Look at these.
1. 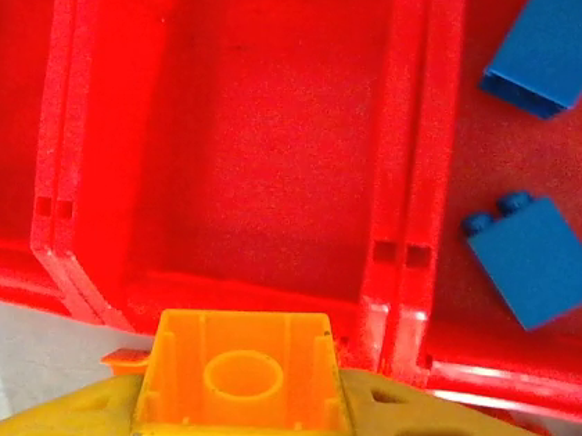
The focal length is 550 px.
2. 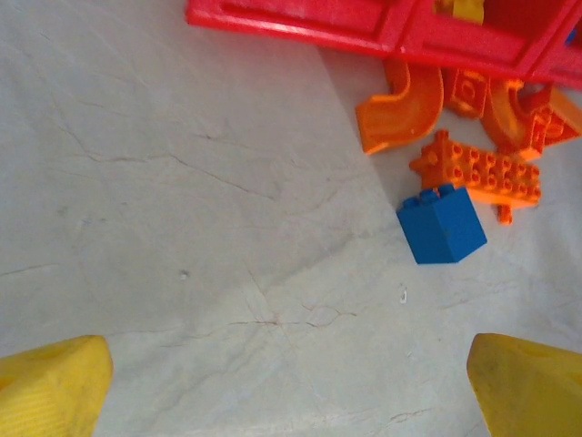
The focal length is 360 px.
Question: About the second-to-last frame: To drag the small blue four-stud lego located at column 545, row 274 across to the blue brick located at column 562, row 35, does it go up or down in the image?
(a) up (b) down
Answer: (a) up

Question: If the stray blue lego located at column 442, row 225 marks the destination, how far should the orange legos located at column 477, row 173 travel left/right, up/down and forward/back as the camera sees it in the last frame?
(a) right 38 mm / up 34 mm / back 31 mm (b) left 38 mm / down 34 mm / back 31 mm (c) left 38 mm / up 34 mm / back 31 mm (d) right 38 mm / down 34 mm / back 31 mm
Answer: (b) left 38 mm / down 34 mm / back 31 mm

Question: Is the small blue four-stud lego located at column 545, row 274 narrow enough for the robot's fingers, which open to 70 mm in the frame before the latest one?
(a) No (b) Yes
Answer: (b) Yes

